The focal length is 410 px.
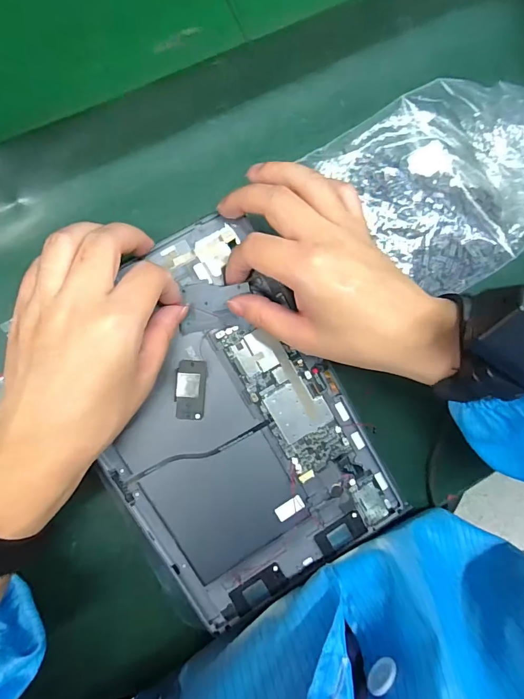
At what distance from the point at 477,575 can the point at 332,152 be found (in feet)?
1.025

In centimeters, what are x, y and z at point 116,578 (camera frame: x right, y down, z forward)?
(-10.9, 17.2, 31.1)

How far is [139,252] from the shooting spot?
0.246m

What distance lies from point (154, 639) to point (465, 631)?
22.0 cm

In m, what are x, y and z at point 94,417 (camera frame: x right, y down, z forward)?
(-0.083, 0.034, 0.206)

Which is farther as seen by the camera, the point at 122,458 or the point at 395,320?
the point at 122,458

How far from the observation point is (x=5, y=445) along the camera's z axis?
0.647ft

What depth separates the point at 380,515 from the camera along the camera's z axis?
1.011 ft

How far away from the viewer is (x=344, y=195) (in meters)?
0.239

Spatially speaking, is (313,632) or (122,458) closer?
(313,632)

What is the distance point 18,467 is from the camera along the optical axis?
0.195 metres

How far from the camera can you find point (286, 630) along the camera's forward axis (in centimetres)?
25.0

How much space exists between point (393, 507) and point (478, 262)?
8.01 inches

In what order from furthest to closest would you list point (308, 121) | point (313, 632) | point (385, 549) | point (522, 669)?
1. point (308, 121)
2. point (385, 549)
3. point (313, 632)
4. point (522, 669)

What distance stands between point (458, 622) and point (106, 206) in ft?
1.131

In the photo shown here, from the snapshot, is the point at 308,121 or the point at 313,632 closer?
the point at 313,632

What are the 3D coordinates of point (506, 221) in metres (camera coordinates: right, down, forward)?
(0.200, -0.105, 0.339)

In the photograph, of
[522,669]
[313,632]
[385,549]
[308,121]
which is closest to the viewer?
[522,669]

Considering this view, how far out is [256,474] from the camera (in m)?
0.299

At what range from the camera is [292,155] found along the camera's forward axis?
1.008 ft

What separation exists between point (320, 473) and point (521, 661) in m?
0.145

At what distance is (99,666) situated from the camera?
0.313 meters

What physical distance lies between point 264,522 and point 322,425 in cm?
8.2
